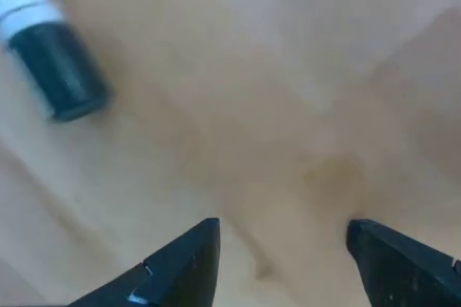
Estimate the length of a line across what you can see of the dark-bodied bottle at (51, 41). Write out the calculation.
Physical span ~ 1.7 cm
Edge pixels: (18, 62), (71, 29)
Span in pixels = sqrt((71 - 18)**2 + (62 - 29)**2) = 62 px
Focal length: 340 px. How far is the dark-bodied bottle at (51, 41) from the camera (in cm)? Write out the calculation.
Distance from the camera = focal length * physical span / span in pixels = 340 * 1.7 / 62 = 9.3 cm
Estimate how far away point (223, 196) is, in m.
0.110
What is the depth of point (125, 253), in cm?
12.5
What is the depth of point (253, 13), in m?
0.089
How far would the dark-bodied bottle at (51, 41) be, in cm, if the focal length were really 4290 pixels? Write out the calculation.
Distance from the camera = focal length * physical span / span in pixels = 4290 * 1.7 / 62 = 117.6 cm
